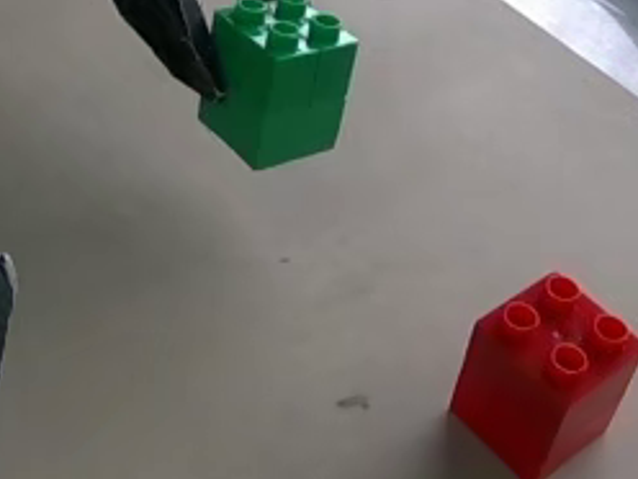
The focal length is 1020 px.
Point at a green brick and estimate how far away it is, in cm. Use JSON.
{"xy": [284, 52], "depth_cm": 27.2}
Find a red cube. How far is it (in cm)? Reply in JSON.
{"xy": [546, 369], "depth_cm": 23.0}
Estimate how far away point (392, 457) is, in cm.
24.9
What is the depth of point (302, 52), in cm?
27.3
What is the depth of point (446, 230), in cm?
30.4
